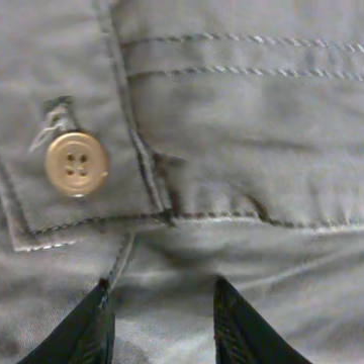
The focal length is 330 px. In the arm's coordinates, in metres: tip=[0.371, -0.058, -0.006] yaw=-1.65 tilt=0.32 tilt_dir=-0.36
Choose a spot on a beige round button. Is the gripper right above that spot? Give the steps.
Beige round button: pixel (76, 164)
Going straight down, the gripper lands at: (160, 287)
Error right in the picture ≈ -0.024 m
Error up in the picture ≈ 0.038 m
Picture right, in the arm's axes = (cos(yaw), sin(yaw)) = (cos(-1.65), sin(-1.65)) = (-0.079, -0.997)
Picture up, in the arm's axes = (-sin(yaw), cos(yaw)) = (0.997, -0.079)
Move = error right × picture right + error up × picture up = -0.024 × (-0.079, -0.997) + 0.038 × (0.997, -0.079) = (0.040, 0.021) m
Target = tip + move = (0.371, -0.058) + (0.040, 0.021) = (0.411, -0.037) m
Length of the move = √(0.040² + 0.021²) = 0.045 m
Lined up (within 0.02 m)? 0.045 ≥ 0.02, so no
